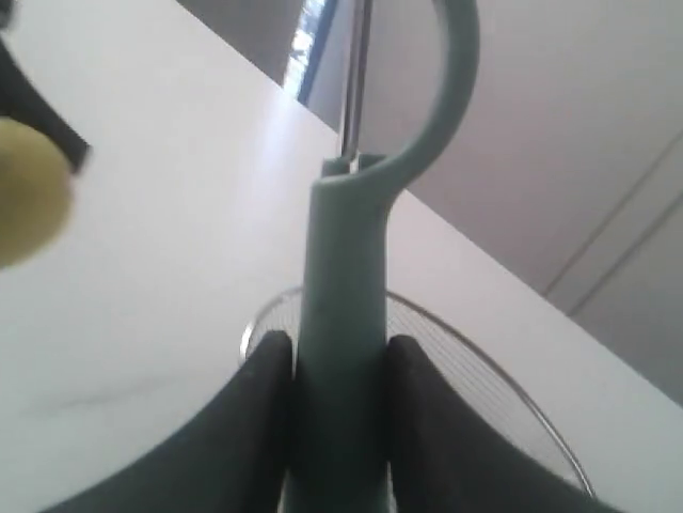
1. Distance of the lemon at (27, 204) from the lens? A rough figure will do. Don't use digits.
Seventeen centimetres.
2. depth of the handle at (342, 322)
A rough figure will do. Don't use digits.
Eleven centimetres.
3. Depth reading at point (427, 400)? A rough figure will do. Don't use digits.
Eight centimetres.
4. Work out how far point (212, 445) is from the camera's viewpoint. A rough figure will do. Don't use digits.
Eight centimetres.
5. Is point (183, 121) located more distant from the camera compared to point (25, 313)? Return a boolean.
True
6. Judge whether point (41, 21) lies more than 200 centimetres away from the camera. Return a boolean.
False
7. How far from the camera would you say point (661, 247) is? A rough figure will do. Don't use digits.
Eighty-one centimetres.
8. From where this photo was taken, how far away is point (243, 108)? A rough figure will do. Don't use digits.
Eighty-three centimetres.
